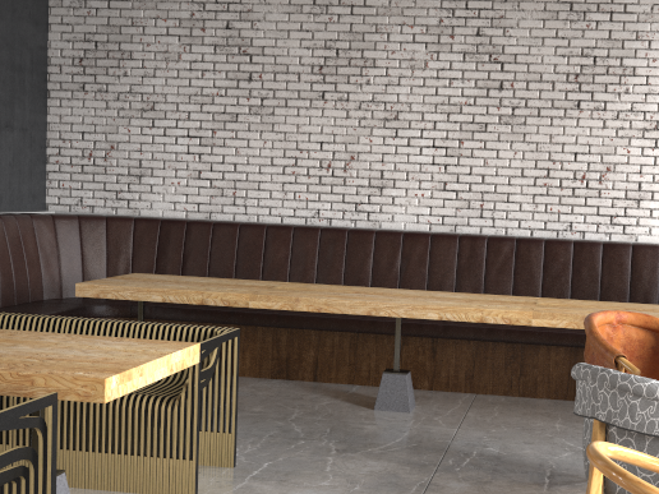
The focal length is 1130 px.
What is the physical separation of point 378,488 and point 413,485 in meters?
0.19

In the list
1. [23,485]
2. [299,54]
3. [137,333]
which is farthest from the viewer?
[299,54]

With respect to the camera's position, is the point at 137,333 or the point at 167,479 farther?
the point at 137,333

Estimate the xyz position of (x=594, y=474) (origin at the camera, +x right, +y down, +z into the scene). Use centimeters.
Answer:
(61, 52, 255)

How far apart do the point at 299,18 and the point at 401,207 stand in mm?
1745

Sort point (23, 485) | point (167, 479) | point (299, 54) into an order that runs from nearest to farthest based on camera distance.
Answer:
point (23, 485) < point (167, 479) < point (299, 54)

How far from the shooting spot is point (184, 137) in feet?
31.6

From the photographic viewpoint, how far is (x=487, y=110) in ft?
29.7

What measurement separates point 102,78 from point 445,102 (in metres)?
2.90

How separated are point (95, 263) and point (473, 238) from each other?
2.99 meters

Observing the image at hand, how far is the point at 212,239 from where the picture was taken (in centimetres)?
910

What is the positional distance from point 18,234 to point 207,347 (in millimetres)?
3724

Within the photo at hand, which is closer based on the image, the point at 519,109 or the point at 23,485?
the point at 23,485

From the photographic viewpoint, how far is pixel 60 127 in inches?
388

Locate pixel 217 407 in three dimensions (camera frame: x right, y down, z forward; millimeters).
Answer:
(-571, 827, 5832)

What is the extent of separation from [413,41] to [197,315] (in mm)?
2798

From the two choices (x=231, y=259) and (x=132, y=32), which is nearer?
(x=231, y=259)

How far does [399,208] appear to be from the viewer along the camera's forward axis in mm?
9243

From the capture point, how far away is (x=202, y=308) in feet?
28.3

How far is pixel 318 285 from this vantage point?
808cm

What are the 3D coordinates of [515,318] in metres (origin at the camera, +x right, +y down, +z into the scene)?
(1.14, 0.44, 6.88)

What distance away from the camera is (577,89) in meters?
8.89

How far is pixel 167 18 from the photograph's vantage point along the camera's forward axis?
9602 millimetres
